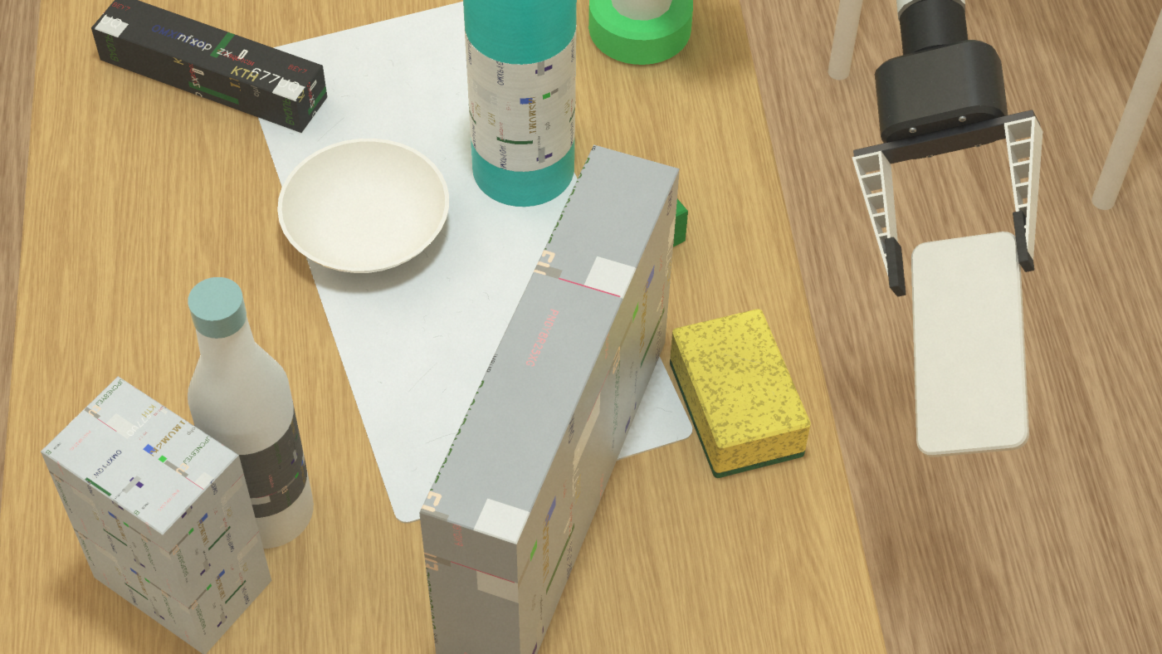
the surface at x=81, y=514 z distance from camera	1.10 m
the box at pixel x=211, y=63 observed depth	1.40 m
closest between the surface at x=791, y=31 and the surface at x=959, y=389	the surface at x=959, y=389
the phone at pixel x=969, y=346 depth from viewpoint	1.21 m
